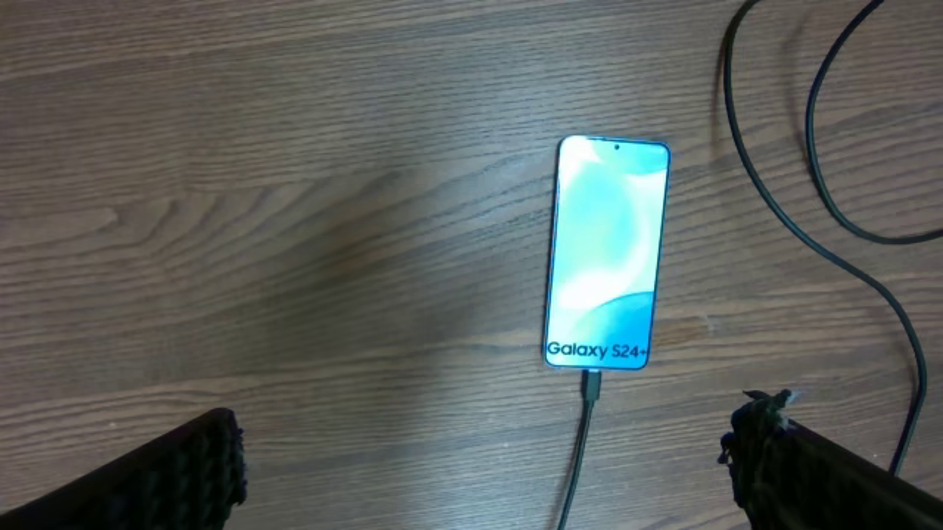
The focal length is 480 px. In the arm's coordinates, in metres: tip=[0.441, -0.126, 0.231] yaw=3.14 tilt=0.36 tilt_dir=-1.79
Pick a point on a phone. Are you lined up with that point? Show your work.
Phone: pixel (610, 200)
Where the gripper would land: (443, 280)
Error right in the image ~ 0.111 m
Error up in the image ~ 0.055 m
Image right, in the arm's axes = (cos(yaw), sin(yaw)) = (cos(3.14), sin(3.14)) = (-1.000, 0.002)
Image up, in the arm's axes = (-sin(yaw), cos(yaw)) = (-0.002, -1.000)
Move = error right * image right + error up * image up = 0.111 * (-1.000, 0.002) + 0.055 * (-0.002, -1.000) = (-0.111, -0.055) m
New position = tip + move = (0.441, -0.126) + (-0.111, -0.055) = (0.330, -0.181) m
Distance to move = sqrt((-0.111)**2 + (-0.055)**2) = 0.124 m
Lined up (within 0.02 m)? 0.124 >= 0.02, so no
